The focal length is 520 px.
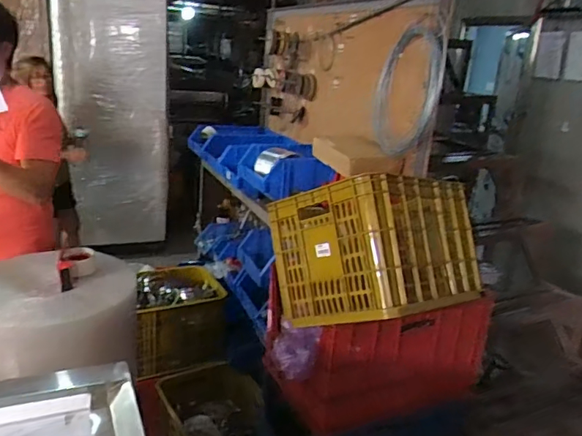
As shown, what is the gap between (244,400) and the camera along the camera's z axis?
6.982ft

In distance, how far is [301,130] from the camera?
264.4 centimetres

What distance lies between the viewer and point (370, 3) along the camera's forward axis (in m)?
1.979

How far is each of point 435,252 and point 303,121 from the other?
55.61 inches

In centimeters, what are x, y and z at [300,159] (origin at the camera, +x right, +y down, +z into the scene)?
(3.6, -22.3, 199.4)

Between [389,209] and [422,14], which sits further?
[422,14]

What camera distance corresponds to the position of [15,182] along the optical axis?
1.667 metres

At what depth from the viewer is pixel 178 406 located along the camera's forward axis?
2.126 m

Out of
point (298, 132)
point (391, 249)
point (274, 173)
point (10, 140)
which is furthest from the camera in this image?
point (298, 132)

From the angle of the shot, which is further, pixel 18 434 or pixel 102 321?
pixel 102 321

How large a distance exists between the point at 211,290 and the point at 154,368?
1.445ft

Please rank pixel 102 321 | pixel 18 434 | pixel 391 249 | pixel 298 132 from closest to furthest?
pixel 18 434
pixel 391 249
pixel 102 321
pixel 298 132

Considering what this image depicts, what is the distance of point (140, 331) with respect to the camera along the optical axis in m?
2.162

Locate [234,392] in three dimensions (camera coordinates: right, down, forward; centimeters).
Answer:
(-23.2, 71.9, 214.8)

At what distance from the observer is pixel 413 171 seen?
179.2 centimetres

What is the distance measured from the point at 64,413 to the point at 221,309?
55.45 inches

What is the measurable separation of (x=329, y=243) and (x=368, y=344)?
309 mm

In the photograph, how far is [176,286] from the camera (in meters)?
2.432

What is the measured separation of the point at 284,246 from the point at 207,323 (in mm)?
985

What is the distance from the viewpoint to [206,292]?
2416 millimetres

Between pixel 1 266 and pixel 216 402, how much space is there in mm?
1095

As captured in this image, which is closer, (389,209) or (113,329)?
(389,209)

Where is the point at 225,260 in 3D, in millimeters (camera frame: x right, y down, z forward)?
(-325, 211, 2570)
